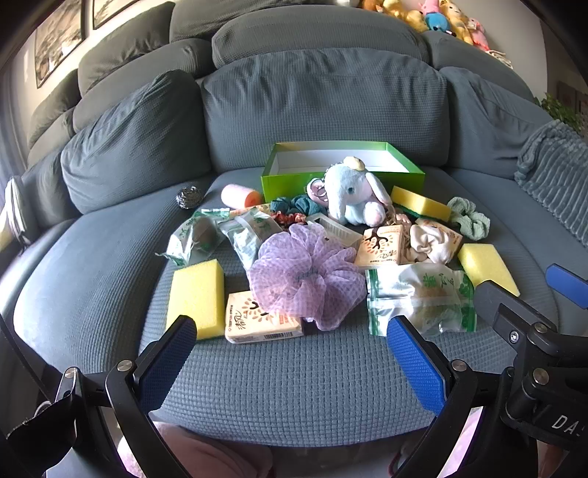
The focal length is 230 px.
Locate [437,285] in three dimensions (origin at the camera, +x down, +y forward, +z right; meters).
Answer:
(0.032, 0.172, 0.132)

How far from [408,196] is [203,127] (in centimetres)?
51.6

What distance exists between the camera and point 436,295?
0.558 feet

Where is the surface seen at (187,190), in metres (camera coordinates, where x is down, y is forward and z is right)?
(-0.132, 0.446, -0.229)

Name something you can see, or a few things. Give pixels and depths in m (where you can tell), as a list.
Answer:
- sofa seat [294, 386]: 0.181 m
- yellow sponge [197, 299]: 0.224 m
- tissue pack [260, 325]: 0.200 m
- purple mesh scrunchie [305, 275]
- green box [288, 185]: 0.345 m
- plush elephant [354, 199]: 0.282 m

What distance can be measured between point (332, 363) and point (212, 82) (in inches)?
24.34

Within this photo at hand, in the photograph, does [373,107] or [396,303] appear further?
[373,107]

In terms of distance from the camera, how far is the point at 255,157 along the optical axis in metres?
0.52

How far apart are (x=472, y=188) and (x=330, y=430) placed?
2.139 ft

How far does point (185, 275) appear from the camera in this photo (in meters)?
0.25

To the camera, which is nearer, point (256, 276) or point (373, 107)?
point (256, 276)

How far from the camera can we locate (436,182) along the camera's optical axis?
451 mm

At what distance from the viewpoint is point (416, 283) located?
0.18 metres

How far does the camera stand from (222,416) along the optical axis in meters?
0.17

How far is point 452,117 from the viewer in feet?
1.46

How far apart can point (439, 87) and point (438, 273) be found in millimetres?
554

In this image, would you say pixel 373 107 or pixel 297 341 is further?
pixel 373 107

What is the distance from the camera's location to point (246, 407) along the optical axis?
172 mm
